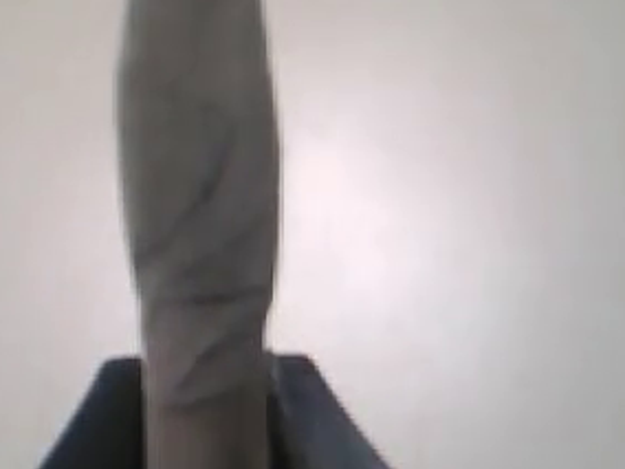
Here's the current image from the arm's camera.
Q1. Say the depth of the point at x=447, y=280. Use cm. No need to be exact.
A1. Estimated at 49cm.

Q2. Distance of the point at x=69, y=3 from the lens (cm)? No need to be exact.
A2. 64cm.

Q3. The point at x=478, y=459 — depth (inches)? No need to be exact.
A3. Around 16in.

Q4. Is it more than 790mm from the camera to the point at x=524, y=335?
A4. no

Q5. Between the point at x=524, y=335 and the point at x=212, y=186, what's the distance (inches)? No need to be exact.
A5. Around 16in, point to point.

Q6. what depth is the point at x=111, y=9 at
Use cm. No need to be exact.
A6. Close to 64cm.

